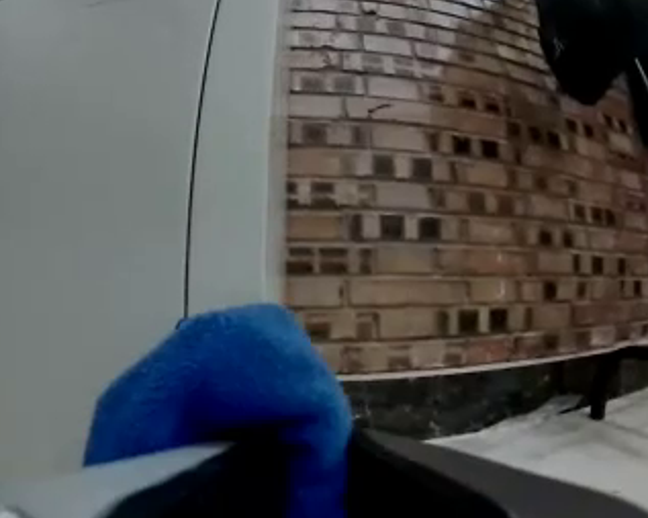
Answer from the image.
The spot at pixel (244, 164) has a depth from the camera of 11.8 centimeters.
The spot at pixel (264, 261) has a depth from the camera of 11.5 centimeters.
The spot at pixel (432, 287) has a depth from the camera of 58.0 centimeters.
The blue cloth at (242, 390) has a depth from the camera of 7.9 centimeters.
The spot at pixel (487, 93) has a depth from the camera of 65.3 centimeters.
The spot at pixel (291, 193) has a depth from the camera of 56.9 centimeters.
